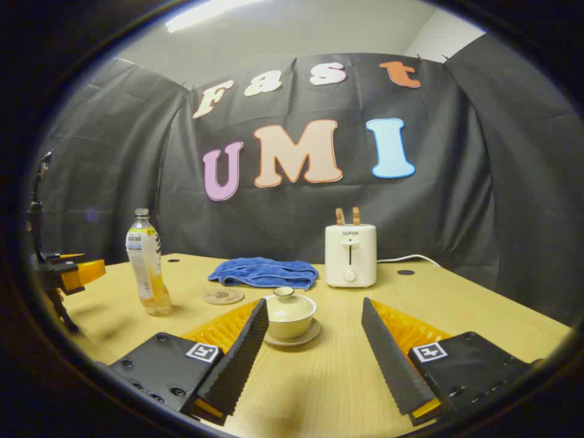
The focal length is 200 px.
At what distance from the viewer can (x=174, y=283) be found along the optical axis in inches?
19.55

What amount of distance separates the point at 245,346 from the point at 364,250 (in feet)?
1.391

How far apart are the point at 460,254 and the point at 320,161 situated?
79.3 centimetres

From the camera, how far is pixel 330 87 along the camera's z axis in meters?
0.806

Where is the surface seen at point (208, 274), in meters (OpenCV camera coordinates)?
(-0.299, 0.217, 0.621)

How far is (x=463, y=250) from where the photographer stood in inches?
23.40

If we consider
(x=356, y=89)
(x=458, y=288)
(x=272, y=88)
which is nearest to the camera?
(x=458, y=288)

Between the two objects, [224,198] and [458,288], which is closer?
[458,288]

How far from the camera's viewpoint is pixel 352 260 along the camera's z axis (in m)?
0.462

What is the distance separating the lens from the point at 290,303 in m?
0.251

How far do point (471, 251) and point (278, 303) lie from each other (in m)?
0.873

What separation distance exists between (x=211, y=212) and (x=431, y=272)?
1079mm

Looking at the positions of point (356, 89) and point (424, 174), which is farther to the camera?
point (356, 89)

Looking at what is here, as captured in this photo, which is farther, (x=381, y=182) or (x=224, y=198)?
(x=224, y=198)

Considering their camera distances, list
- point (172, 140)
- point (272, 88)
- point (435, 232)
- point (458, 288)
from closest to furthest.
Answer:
1. point (458, 288)
2. point (435, 232)
3. point (272, 88)
4. point (172, 140)

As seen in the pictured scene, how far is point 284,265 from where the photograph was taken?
23.80 inches

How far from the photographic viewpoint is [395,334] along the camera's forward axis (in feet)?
0.267

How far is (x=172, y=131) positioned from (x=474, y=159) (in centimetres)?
184.1

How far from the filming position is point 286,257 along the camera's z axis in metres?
0.890

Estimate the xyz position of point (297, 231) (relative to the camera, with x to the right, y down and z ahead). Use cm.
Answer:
(2.3, 6.3, 86.9)

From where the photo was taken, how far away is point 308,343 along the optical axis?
234 millimetres

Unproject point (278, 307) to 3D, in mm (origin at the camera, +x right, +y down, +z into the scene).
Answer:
(-22, 137, 243)

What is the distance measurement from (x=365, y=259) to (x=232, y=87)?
1443 mm
